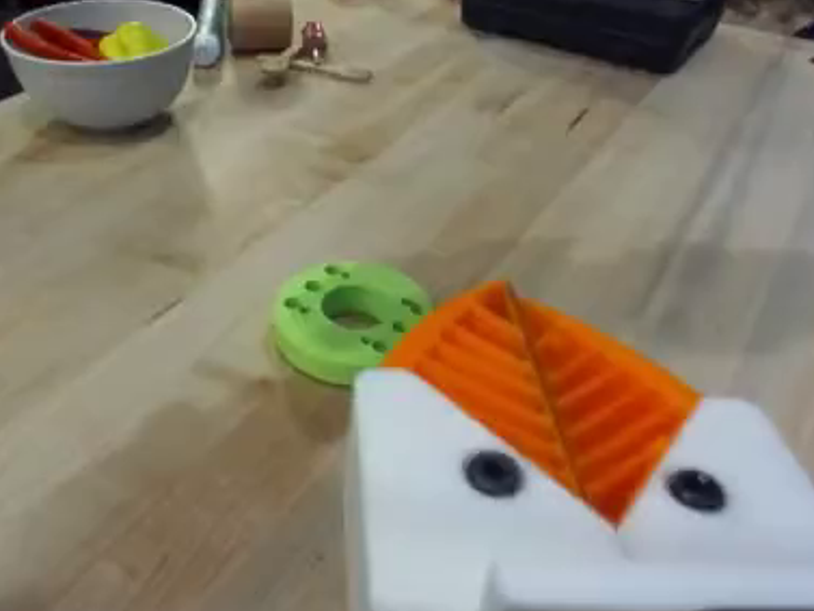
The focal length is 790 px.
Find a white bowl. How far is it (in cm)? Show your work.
Location: (100, 96)
Edges: (11, 63), (188, 63)
Size in the image = 188 - 11 = 177 px
True size ~ 13.3 cm
Depth = focal length * true size / size in the image = 790 * 13.3 / 177 = 59.4 cm
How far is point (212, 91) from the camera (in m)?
0.710
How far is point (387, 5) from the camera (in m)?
0.918
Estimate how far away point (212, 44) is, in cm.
74.8
